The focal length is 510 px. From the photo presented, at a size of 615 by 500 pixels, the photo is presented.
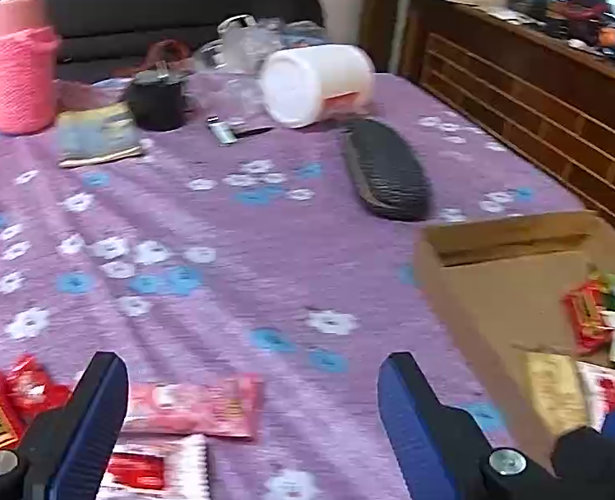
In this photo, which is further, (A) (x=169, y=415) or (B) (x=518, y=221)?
(B) (x=518, y=221)

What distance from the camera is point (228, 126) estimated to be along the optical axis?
0.526 m

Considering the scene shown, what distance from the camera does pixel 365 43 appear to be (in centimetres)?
166.0

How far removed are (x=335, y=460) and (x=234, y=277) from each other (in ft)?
0.474

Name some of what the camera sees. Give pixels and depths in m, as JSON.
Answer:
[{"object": "pink packet", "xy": [192, 406], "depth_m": 0.230}, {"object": "black case", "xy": [384, 170], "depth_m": 0.423}, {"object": "white jar", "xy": [317, 83], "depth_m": 0.500}, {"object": "shallow cardboard box", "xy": [500, 293], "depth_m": 0.364}, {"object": "white-and-red packet", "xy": [159, 471], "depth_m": 0.206}, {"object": "pink bottle", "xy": [16, 70], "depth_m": 0.427}]

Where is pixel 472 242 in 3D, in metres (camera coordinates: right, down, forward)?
(0.127, -0.005, 0.376)

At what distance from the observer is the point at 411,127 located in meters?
0.586

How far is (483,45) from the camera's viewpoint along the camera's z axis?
1165 mm

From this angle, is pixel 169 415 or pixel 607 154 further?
pixel 607 154

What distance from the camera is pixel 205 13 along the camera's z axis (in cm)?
137.5

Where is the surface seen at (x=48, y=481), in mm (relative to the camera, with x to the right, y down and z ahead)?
(-41, 39, 69)

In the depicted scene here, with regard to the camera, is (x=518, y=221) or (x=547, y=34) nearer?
(x=518, y=221)

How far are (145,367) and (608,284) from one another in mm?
338

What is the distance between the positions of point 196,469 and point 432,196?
33.4 cm

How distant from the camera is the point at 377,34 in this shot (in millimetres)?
1626

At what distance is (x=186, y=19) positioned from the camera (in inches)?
53.29

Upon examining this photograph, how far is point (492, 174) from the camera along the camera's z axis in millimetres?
508

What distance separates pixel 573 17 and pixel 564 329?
0.975 meters
